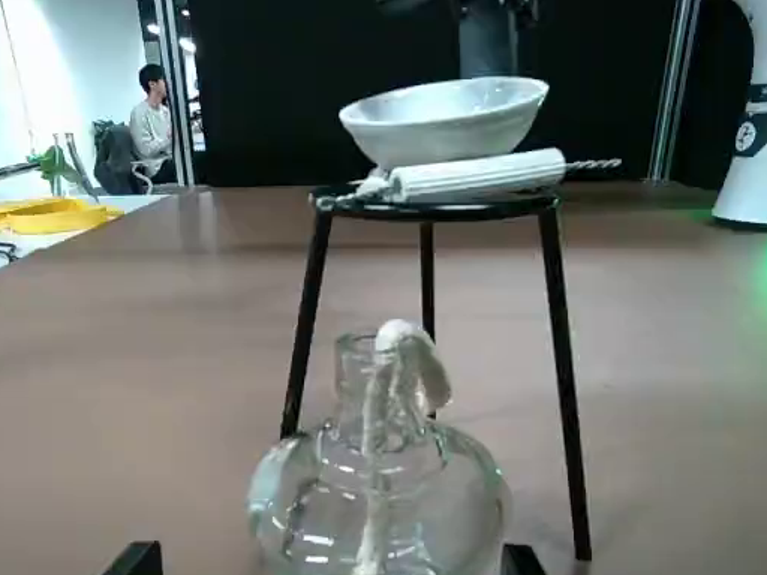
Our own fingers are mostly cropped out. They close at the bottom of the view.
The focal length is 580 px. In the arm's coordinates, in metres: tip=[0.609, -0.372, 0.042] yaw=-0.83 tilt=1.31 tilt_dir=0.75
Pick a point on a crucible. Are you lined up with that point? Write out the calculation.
Crucible: pixel (442, 129)
Where the gripper would land if lowered vertically: (335, 551)
Offset right in the picture ~ 0.033 m
Offset up in the picture ~ 0.054 m
Picture right, in the arm's axes = (cos(yaw), sin(yaw)) = (cos(-0.83), sin(-0.83)) = (0.675, -0.738)
Picture up, in the arm's axes = (-sin(yaw), cos(yaw)) = (0.738, 0.675)
Move = offset right * picture right + offset up * picture up = 0.033 * (0.675, -0.738) + 0.054 * (0.738, 0.675) = (0.062, 0.012) m
Goal = tip + move = (0.609, -0.372) + (0.062, 0.012) = (0.671, -0.360) m
Distance to move = sqrt(0.062**2 + 0.012**2) = 0.063 m
Lined up (within 0.02 m)? 0.063 >= 0.02, so no
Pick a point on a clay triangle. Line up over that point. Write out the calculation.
Clay triangle: pixel (477, 175)
Where the gripper would land if lowered vertically: (335, 551)
Offset right in the picture ~ 0.043 m
Offset up in the picture ~ 0.054 m
Picture right, in the arm's axes = (cos(yaw), sin(yaw)) = (cos(-0.83), sin(-0.83)) = (0.675, -0.738)
Picture up, in the arm's axes = (-sin(yaw), cos(yaw)) = (0.738, 0.675)
Move = offset right * picture right + offset up * picture up = 0.043 * (0.675, -0.738) + 0.054 * (0.738, 0.675) = (0.069, 0.005) m
Goal = tip + move = (0.609, -0.372) + (0.069, 0.005) = (0.678, -0.367) m
Distance to move = sqrt(0.069**2 + 0.005**2) = 0.069 m
Already lined up (within 0.02 m)? 0.069 >= 0.02, so no
